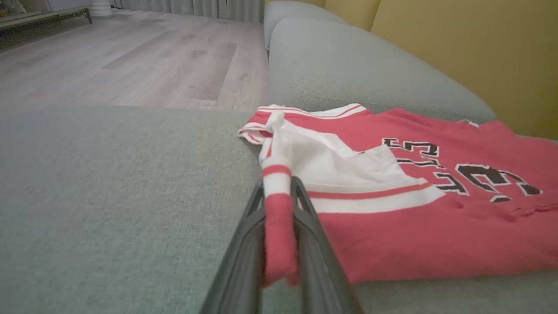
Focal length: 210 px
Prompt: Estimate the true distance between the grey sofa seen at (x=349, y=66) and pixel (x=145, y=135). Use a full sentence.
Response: Taking depth into account, the grey sofa seen at (x=349, y=66) and pixel (x=145, y=135) are 49.8cm apart.

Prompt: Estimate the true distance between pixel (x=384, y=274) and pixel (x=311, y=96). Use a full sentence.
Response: Taking depth into account, pixel (x=384, y=274) and pixel (x=311, y=96) are 38.9cm apart.

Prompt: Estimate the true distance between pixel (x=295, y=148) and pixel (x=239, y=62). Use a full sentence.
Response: Taking depth into account, pixel (x=295, y=148) and pixel (x=239, y=62) are 161.8cm apart.

